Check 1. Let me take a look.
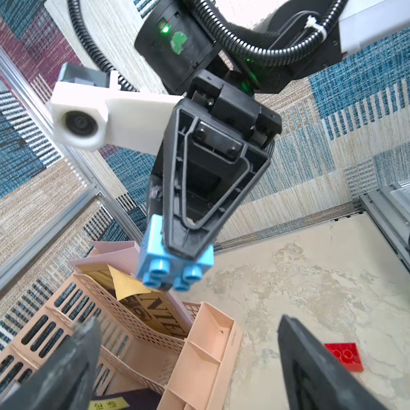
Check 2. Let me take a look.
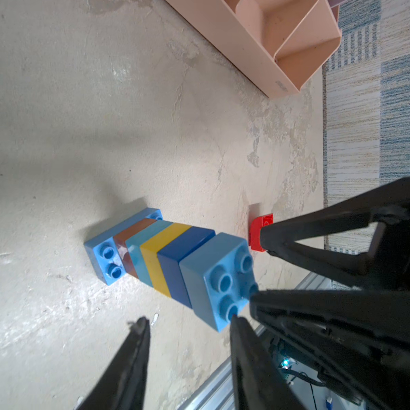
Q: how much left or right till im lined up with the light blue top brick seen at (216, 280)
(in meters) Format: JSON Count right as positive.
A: {"right_m": 0.01}
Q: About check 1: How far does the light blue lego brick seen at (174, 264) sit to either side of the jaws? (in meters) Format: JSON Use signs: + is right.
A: {"right_m": -0.01}
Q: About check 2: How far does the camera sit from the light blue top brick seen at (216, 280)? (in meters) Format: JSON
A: {"value_m": 0.10}
